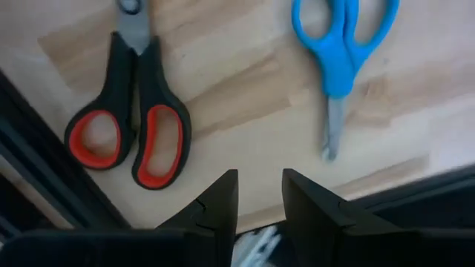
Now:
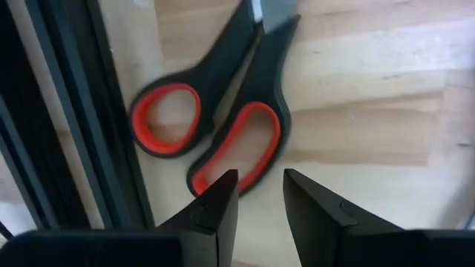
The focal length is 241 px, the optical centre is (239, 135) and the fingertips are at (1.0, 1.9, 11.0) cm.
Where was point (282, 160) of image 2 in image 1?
[194, 139]
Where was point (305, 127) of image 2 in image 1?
[200, 109]
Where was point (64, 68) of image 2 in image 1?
out of view
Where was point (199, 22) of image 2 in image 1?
[90, 61]
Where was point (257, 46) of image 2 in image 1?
[138, 67]
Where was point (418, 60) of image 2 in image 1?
[250, 39]
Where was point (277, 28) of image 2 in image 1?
[145, 50]
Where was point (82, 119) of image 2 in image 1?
[29, 164]
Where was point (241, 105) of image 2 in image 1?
[146, 111]
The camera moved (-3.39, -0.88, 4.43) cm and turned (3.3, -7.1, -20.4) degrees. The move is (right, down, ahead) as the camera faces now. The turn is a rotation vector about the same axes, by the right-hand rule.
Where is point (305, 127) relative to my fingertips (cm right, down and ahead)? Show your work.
In image 1: (200, 109)
Lens distortion: small
Corrected for the turn = (200, 109) rotated by (-3.3, 7.1, 20.4) degrees = (239, 116)
Parallax in x = 239 - 305 = -66 px
Pixels from centre = 239 - 239 = 0 px
Depth = (focal length * move right - pixels from centre * move ahead) / parallax = (241 * (-3.39) - 0 * 4.43) / (-66) = (-816.99 - 0) / (-66) = -816.99 / (-66) = 12.4 cm
Right of the camera = (x - centre x) * depth / focal length = (305 - 239) * 12.4 / 241 = 3.4 cm
Down from the camera = (y - centre y) * depth / focal length = (127 - 135) * 12.4 / 241 = -0.4 cm
From the fingertips = (right, down, depth) - fingertips = (3.4, -0.4, 12.4) - (1.0, 1.9, 11.0) = (2.4, -2.3, 1.4) cm
Between the fingers? no
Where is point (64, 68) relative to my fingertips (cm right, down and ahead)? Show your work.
In image 1: out of view, so can't triangulate
Estimated depth: about 12.6 cm
Right of the camera: about -9.3 cm
Down from the camera: about -3.6 cm
From the fingertips = (right, down, depth) - fingertips = (-9.3, -3.6, 12.6) - (1.0, 1.9, 11.0) = (-10.3, -5.5, 1.6) cm
Between the fingers? no
